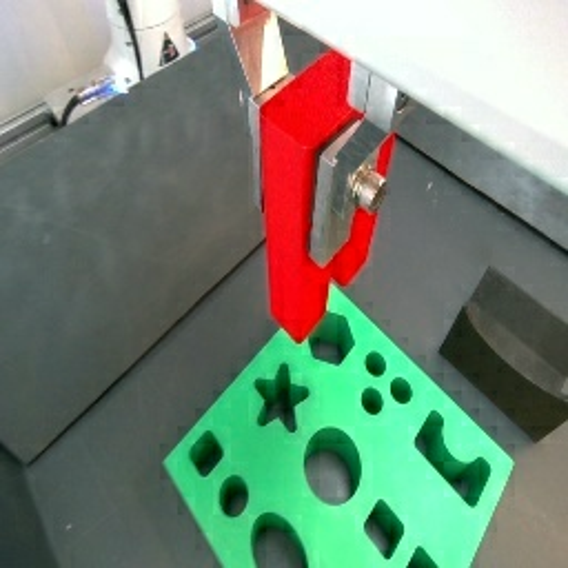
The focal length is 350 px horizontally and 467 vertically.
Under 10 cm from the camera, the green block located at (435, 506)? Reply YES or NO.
NO.
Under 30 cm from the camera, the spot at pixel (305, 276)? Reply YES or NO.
YES.
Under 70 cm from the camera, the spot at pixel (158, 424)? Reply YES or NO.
YES.
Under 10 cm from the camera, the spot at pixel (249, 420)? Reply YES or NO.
NO.
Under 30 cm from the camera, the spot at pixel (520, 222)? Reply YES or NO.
NO.
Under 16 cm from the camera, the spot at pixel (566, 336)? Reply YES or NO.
NO.
